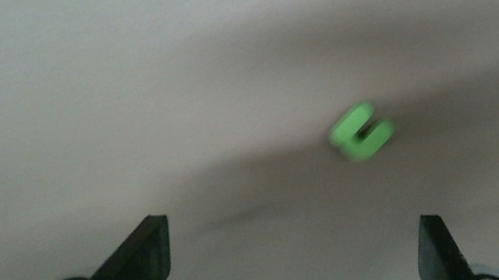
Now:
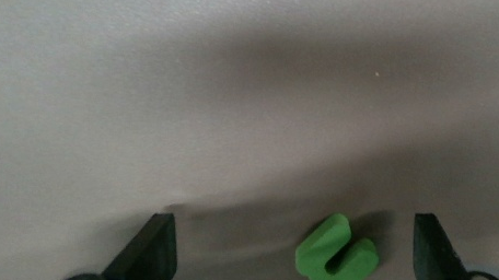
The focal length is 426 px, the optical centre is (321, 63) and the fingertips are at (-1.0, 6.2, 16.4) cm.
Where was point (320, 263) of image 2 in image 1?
[349, 133]
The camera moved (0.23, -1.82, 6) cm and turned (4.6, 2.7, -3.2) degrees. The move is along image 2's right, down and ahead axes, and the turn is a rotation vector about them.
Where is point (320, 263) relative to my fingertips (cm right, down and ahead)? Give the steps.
Match in image 1: (349, 133)
Lens distortion: small
Corrected for the turn = (349, 133) rotated by (-4.6, -2.7, 3.2) degrees = (324, 169)
Disparity in y = 169 − 263 = -94 px
Pixels from centre = 169 − 63 = 106 px
Depth = (focal length × move down − pixels from centre × move ahead) ÷ disparity = (426 × (-1.82) − 106 × 6) ÷ (-94) = (-775.32 − 636) ÷ (-94) = -1411.32 ÷ (-94) = 15.0 cm
Right of the camera = (x − centre x) × depth ÷ focal length = (320 − 321) × 15.0 ÷ 426 = 0.0 cm
Down from the camera = (y − centre y) × depth ÷ focal length = (263 − 63) × 15.0 ÷ 426 = 7.0 cm
From the fingertips = (right, down, depth) − fingertips = (0.0, 7.0, 15.0) − (-1.0, 6.2, 16.4) = (1.0, 0.8, -1.4) cm
Between the fingers? yes
